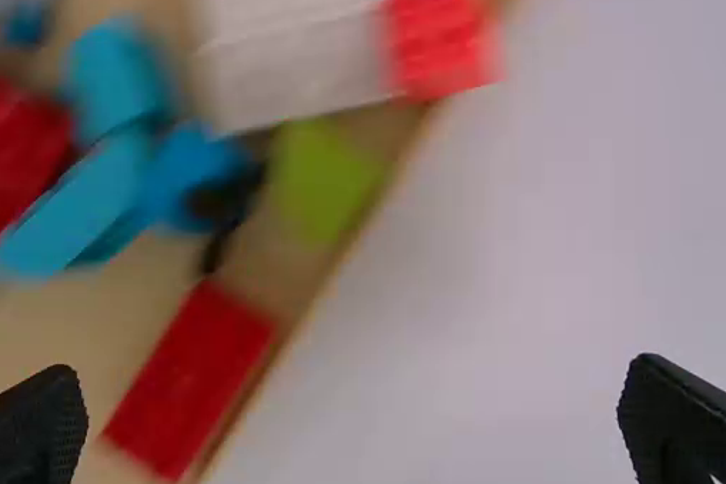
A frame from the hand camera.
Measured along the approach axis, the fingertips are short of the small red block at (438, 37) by 111 mm.
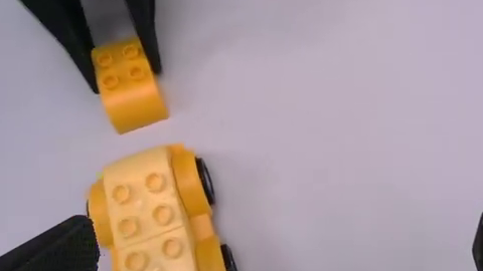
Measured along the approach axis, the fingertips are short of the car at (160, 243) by 57 mm.
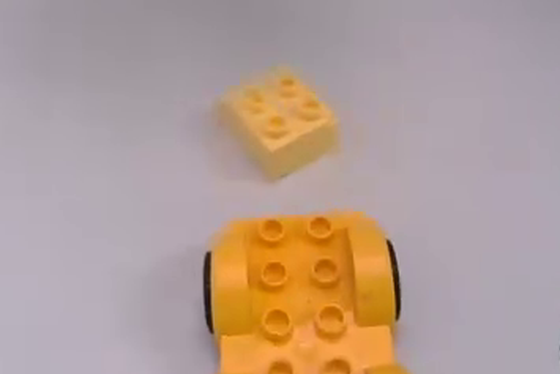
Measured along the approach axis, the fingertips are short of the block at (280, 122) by 151 mm.
